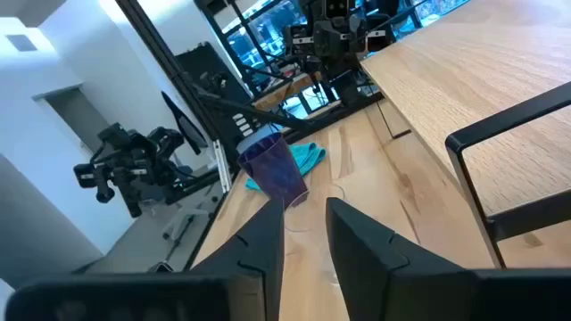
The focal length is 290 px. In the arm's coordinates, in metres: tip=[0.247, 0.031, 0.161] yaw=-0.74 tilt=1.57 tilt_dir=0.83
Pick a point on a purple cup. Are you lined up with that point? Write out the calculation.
Purple cup: pixel (277, 174)
Spot straight below the gripper: (348, 267)
Gap right in the image ≈ -0.084 m
Gap up in the image ≈ 0.332 m
Image right, in the arm's axes = (cos(yaw), sin(yaw)) = (cos(-0.74), sin(-0.74)) = (0.738, -0.674)
Image up, in the arm's axes = (-sin(yaw), cos(yaw)) = (0.674, 0.738)
Move = gap right * image right + gap up * image up = -0.084 * (0.738, -0.674) + 0.332 * (0.674, 0.738) = (0.162, 0.302) m
Goal = tip + move = (0.247, 0.031) + (0.162, 0.302) = (0.409, 0.333) m
Length of the move = sqrt(0.162^2 + 0.302^2) = 0.343 m
Lined up (within 0.02 m)? 0.343 >= 0.02, so no
